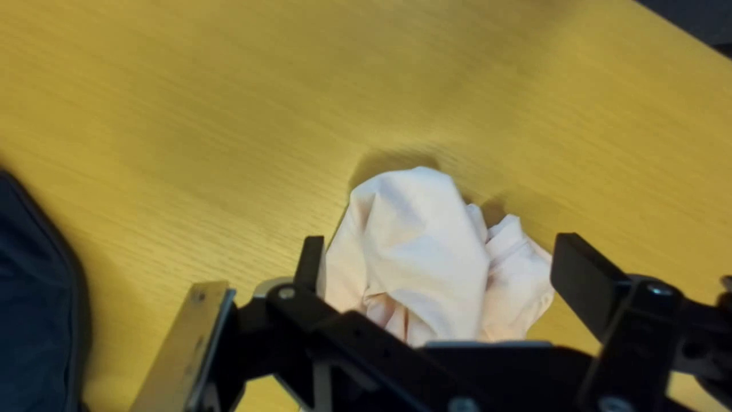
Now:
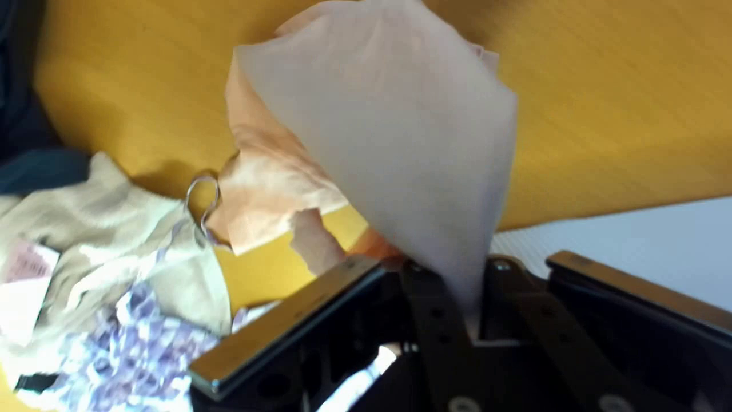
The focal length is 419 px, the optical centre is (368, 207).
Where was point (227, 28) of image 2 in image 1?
hidden
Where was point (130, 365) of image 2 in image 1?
out of view
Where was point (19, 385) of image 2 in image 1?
out of view
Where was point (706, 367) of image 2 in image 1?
on the gripper
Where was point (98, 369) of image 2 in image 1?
out of view
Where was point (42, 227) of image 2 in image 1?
out of view
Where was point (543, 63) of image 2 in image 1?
hidden
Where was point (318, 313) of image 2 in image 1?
on the gripper
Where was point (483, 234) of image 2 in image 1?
moved
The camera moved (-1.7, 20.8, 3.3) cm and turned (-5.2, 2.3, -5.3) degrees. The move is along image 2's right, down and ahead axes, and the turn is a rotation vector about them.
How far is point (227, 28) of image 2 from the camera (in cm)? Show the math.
Match in image 1: hidden, so can't triangulate
Depth by eye ≈ 31.8 cm
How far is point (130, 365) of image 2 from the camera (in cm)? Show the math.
Match in image 1: out of view, so can't triangulate
Depth by eye ≈ 41.6 cm
